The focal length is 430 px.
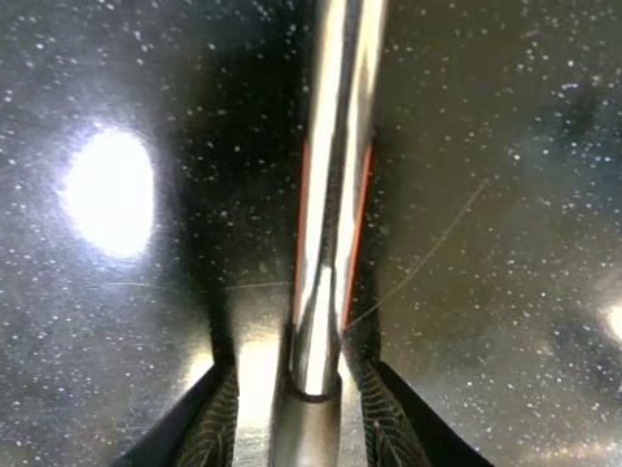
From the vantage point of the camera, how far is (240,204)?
7.7 cm

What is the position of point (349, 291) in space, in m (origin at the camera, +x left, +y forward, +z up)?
(-0.008, 0.086, -0.012)

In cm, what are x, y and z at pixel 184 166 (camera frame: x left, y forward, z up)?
(2.2, 7.4, 1.2)

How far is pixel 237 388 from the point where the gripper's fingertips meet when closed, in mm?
17

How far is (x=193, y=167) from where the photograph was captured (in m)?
0.074

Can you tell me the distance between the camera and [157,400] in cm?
9.8

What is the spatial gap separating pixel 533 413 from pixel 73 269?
0.113 m

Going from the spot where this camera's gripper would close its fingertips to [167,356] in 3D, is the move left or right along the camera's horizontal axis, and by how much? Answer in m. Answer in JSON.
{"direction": "left", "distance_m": 0.029}

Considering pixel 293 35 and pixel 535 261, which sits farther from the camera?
pixel 535 261

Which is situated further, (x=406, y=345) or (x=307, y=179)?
(x=406, y=345)

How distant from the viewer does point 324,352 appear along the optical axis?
0.292ft

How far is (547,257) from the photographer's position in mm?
87

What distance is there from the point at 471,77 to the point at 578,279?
0.051 m

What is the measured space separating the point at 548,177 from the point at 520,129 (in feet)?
0.038

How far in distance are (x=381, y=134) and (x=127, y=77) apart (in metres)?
0.043

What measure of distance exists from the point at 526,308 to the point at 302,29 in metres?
0.073

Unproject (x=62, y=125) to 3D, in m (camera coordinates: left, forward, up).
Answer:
(0.041, 0.069, 0.018)

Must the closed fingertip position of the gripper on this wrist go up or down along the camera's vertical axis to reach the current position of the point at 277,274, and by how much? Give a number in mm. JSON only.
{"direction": "up", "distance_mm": 23}

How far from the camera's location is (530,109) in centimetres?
7.4

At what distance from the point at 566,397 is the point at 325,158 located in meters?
0.088

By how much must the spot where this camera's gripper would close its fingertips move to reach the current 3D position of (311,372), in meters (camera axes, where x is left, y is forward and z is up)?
(-0.002, -0.008, 0.001)

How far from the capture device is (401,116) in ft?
0.238

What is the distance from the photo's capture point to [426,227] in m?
0.082

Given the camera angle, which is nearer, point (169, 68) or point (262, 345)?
point (169, 68)

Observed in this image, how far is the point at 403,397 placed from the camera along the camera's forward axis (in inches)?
3.05
